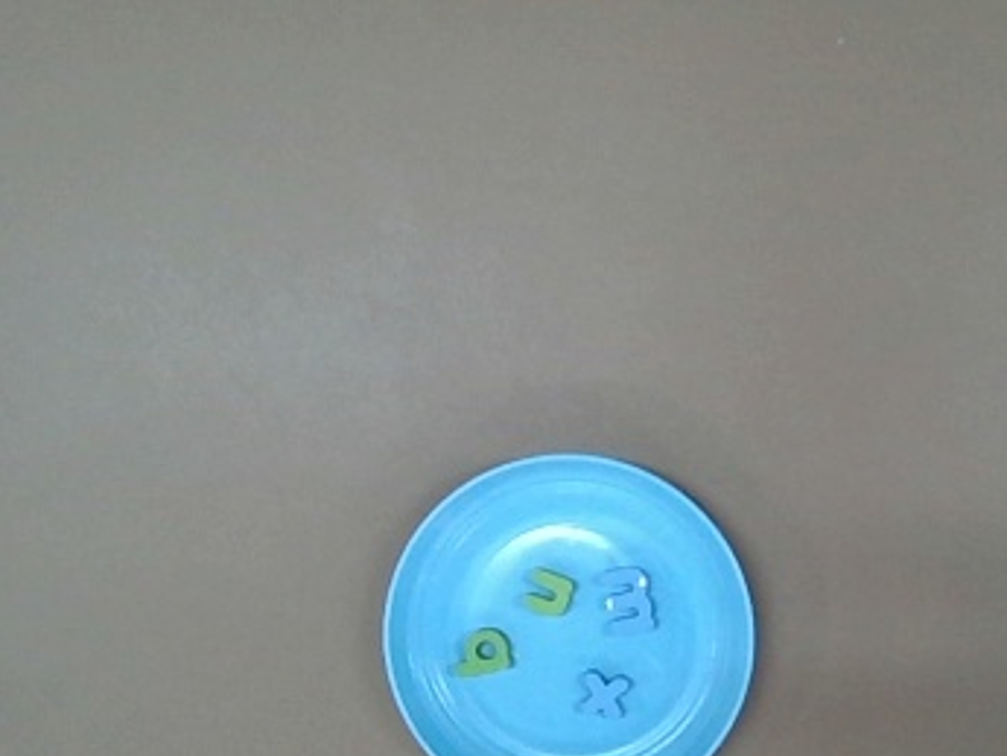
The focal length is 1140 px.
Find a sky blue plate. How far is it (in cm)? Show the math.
Location: (570, 614)
Edge pixels: (383, 637), (754, 637)
Size in the image = 754 − 383 = 371 px
Actual size ≈ 20.0 cm
Distance = focal length × actual size ÷ size in the image = 1140 × 20.0 ÷ 371 = 61.5 cm
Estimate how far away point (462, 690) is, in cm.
63.1
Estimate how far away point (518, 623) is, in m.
0.628
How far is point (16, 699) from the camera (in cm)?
64.6
